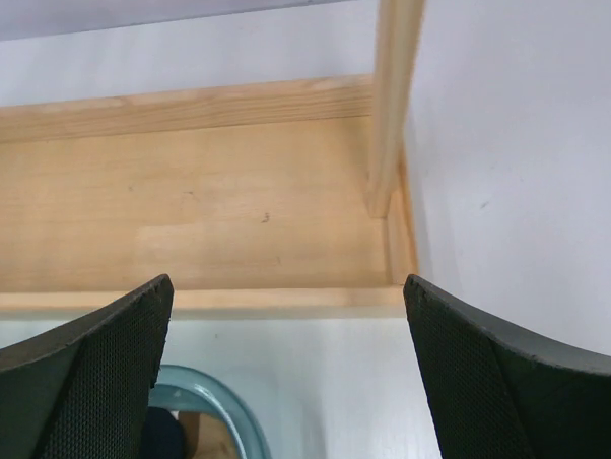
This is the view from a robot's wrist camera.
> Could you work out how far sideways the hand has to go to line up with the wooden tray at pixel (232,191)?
Left: 5.8 centimeters
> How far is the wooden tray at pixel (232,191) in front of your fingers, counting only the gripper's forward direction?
22.2 centimeters
